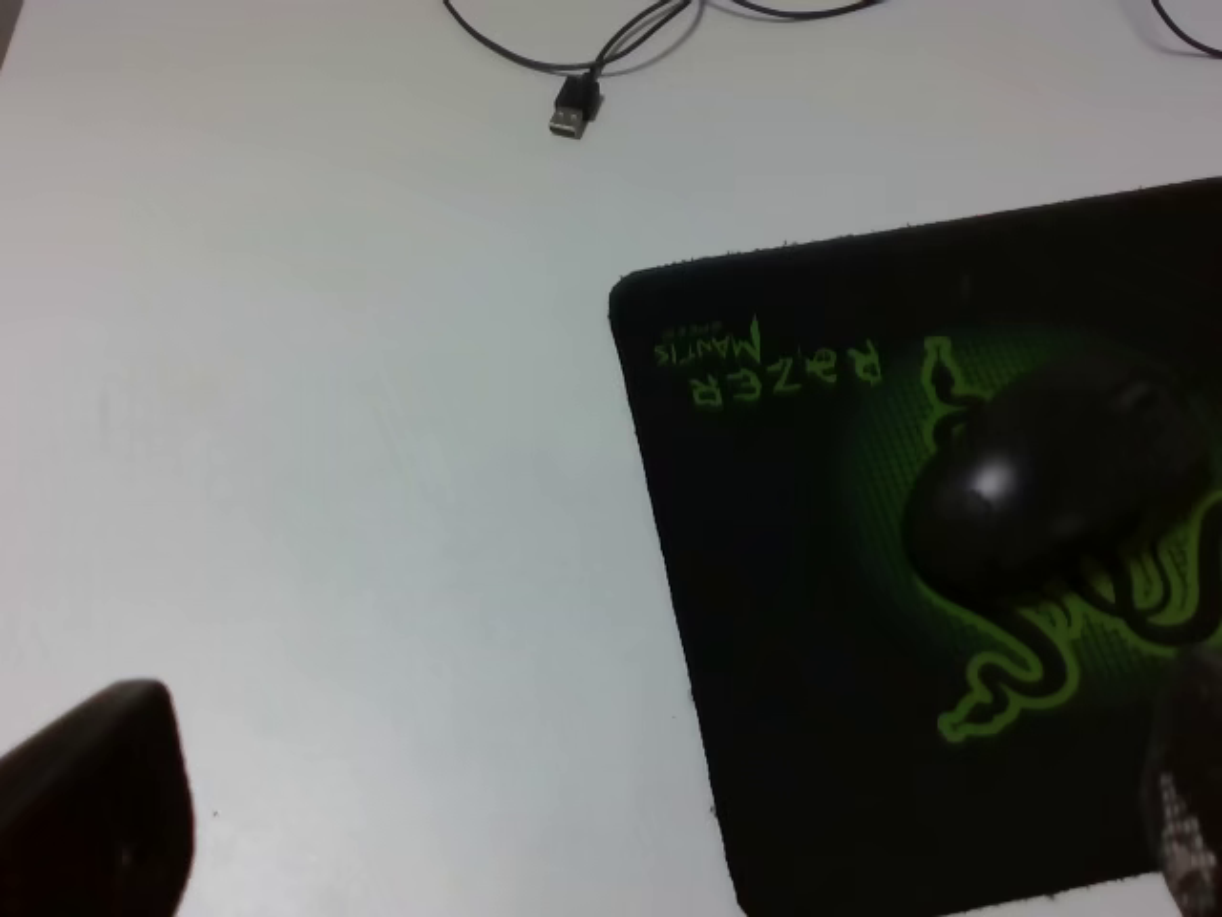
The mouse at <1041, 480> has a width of 6 centimeters.
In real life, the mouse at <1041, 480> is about 11 centimeters long.
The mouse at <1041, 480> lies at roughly 36 centimeters from the camera.
